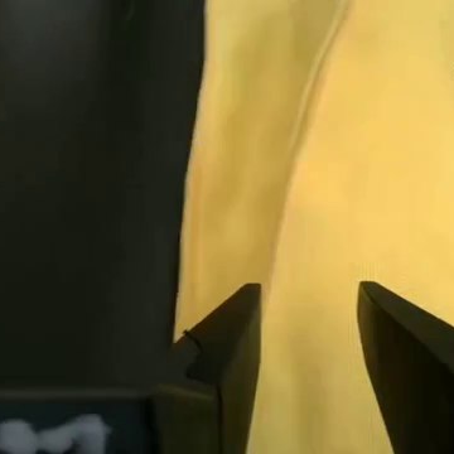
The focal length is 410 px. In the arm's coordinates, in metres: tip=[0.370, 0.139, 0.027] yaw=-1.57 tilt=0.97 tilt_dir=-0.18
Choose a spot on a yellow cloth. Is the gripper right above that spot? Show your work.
Yellow cloth: at (377, 174)
Spot straight below the gripper: (275, 340)
Gap right in the image ≈ 0.048 m
Gap up in the image ≈ 0.081 m
Image right, in the arm's axes = (cos(yaw), sin(yaw)) = (cos(-1.57), sin(-1.57)) = (0.001, -1.000)
Image up, in the arm's axes = (-sin(yaw), cos(yaw)) = (1.000, 0.001)
Move = gap right × image right + gap up × image up = 0.048 × (0.001, -1.000) + 0.081 × (1.000, 0.001) = (0.081, -0.048) m
Goal = tip + move = (0.370, 0.139) + (0.081, -0.048) = (0.451, 0.091) m
Distance to move = √(0.081² + (-0.048)²) = 0.094 m
Lined up (within 0.02 m)? 0.094 ≥ 0.02, so no
